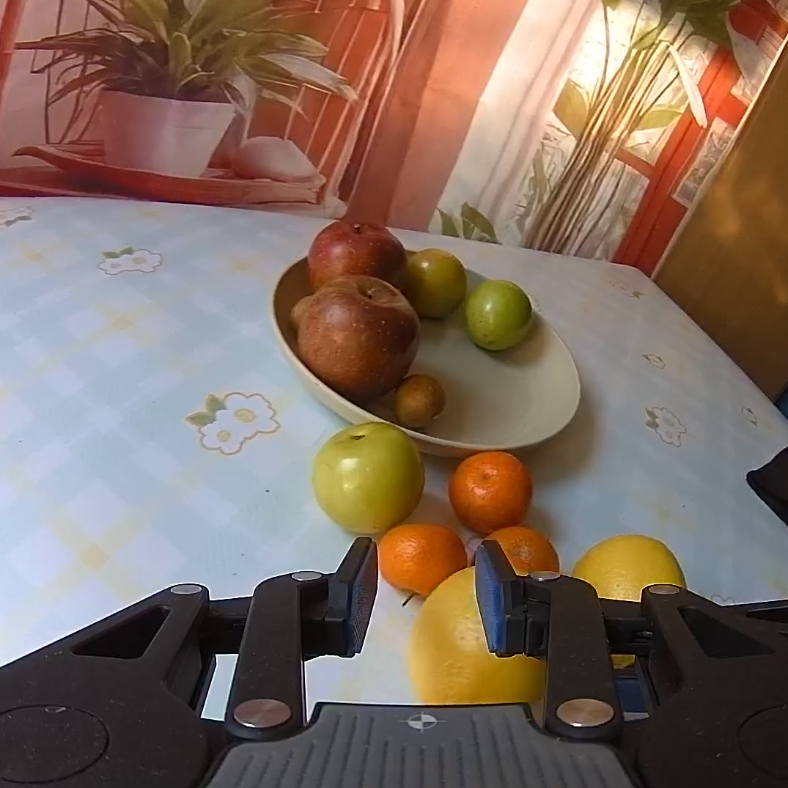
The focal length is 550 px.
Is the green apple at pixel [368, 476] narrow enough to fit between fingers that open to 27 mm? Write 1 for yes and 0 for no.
0
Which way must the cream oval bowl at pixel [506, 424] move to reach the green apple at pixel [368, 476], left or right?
Left
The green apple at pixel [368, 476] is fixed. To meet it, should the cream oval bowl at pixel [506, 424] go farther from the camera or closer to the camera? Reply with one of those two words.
Closer
